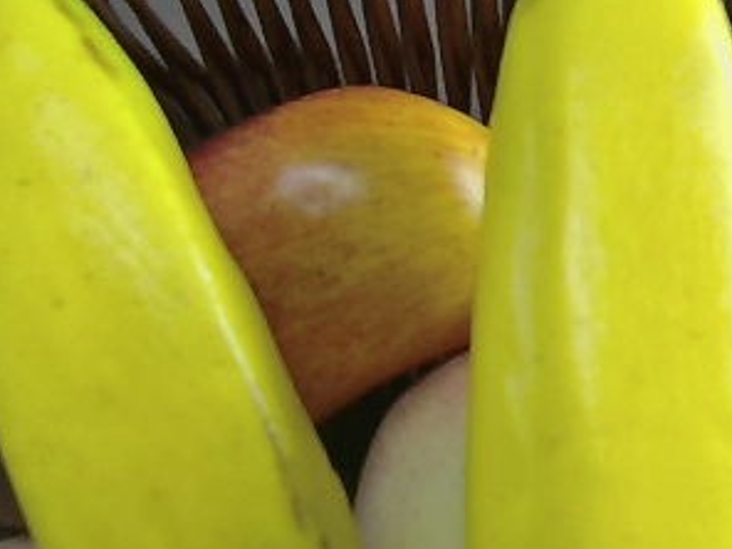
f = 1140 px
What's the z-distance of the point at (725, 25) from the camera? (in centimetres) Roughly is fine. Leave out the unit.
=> 14
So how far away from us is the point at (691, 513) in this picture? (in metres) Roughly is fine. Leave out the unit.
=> 0.12
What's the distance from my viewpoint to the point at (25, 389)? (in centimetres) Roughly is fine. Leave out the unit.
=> 15
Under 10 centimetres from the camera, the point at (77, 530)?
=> Nope.
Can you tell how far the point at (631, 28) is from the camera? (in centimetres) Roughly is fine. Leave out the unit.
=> 13
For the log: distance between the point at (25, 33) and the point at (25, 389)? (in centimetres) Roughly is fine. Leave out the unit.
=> 5
